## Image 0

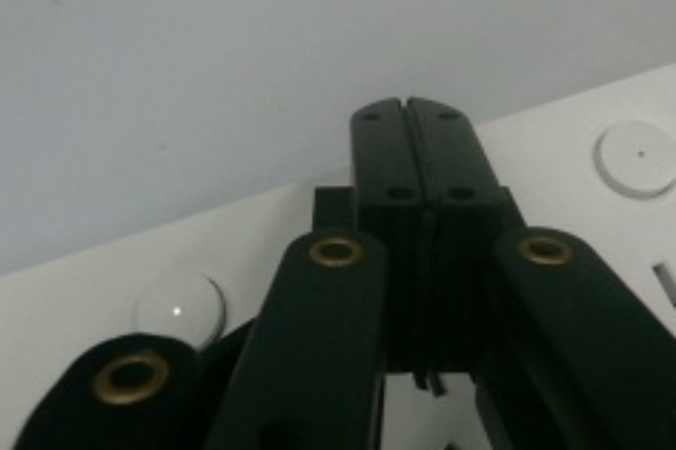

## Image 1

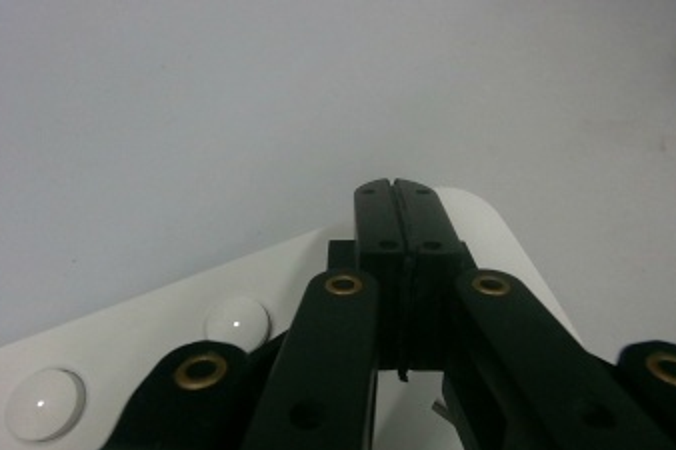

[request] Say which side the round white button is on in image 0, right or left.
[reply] right
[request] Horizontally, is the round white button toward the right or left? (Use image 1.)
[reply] left
